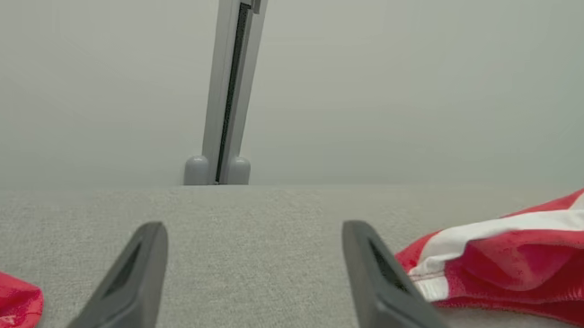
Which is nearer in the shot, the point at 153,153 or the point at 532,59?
the point at 153,153

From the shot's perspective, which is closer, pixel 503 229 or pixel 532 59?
pixel 503 229

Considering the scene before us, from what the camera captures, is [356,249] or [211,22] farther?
[211,22]

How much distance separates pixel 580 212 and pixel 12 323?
1.036 feet

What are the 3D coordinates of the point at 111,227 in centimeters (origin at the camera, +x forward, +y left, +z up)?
(30.6, 12.7, -4.5)

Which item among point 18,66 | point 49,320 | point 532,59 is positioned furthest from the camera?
point 532,59

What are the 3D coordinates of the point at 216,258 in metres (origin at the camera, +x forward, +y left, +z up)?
(0.292, 0.050, -0.063)

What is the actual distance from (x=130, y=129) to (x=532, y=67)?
2.398 ft

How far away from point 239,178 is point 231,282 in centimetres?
48.9

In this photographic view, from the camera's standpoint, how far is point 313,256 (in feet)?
1.033

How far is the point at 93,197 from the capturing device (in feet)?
1.129

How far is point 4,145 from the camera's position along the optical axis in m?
0.594

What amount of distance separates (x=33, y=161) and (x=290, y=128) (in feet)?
1.297

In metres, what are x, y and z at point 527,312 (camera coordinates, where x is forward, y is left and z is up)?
(0.299, -0.159, -0.100)

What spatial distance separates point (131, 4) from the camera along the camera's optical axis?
0.575 metres

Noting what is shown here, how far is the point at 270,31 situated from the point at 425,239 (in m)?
0.473

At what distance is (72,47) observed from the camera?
1.873 ft

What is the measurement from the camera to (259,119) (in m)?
0.723

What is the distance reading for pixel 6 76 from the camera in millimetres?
556

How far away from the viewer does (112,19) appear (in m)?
0.574

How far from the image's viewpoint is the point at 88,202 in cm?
33.7

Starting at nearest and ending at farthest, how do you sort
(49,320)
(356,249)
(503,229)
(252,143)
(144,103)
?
(356,249), (49,320), (503,229), (144,103), (252,143)

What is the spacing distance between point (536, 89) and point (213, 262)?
836mm
